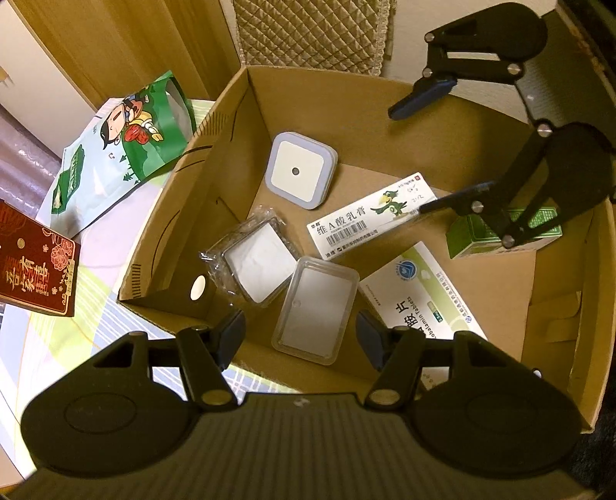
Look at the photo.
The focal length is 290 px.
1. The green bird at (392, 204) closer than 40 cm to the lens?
yes
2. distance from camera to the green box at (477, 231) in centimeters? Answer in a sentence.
The camera is 20.7 cm from the green box at (477, 231).
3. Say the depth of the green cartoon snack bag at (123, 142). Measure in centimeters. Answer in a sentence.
The camera is 29.2 cm from the green cartoon snack bag at (123, 142).
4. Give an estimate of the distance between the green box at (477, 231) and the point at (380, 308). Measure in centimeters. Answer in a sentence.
It's about 10.5 cm.
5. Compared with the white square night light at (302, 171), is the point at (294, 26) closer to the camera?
no
